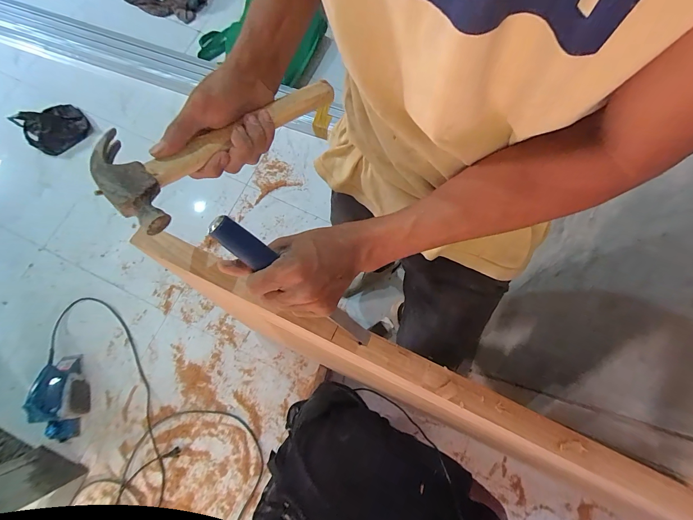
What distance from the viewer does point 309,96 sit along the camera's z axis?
1.253 ft

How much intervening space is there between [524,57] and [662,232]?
54.6 cm

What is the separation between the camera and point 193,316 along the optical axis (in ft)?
3.859

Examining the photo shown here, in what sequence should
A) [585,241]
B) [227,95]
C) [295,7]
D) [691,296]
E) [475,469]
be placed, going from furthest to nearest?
[475,469], [585,241], [691,296], [295,7], [227,95]

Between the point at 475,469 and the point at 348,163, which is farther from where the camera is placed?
the point at 475,469

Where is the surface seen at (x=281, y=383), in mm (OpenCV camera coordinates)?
(-234, 443, 1129)

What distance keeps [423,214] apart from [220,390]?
43.05 inches

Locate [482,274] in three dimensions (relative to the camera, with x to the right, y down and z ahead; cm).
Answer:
(20.6, 2.2, 47.7)

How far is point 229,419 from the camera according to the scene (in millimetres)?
1101

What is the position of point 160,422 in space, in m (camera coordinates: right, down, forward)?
(-0.639, 0.558, 1.088)

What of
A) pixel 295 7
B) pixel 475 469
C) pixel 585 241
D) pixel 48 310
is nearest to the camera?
pixel 295 7

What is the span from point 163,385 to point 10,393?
1.843 ft

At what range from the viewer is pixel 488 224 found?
285 mm

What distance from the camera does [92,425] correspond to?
3.547ft

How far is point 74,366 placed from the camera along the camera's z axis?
1.097 m

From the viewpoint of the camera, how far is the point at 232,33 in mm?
1418

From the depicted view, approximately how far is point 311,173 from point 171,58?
3.291 feet

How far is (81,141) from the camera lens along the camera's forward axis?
4.331 feet

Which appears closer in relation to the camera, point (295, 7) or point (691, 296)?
point (295, 7)

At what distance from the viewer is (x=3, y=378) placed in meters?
1.129

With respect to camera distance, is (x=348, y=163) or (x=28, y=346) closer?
(x=348, y=163)

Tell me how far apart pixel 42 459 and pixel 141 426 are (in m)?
0.278

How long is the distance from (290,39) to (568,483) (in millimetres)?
1437
